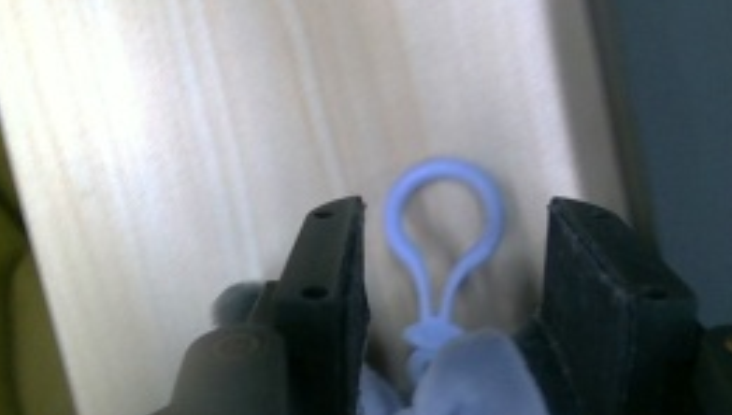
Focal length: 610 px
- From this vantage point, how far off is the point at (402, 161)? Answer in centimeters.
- 14.5 centimeters
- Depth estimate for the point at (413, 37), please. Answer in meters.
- 0.142 meters
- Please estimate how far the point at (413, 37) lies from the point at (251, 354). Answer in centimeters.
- 9.5 centimeters
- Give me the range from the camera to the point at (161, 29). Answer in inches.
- 6.1 inches
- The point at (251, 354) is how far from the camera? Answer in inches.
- 2.8 inches
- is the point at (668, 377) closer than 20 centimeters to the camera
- yes
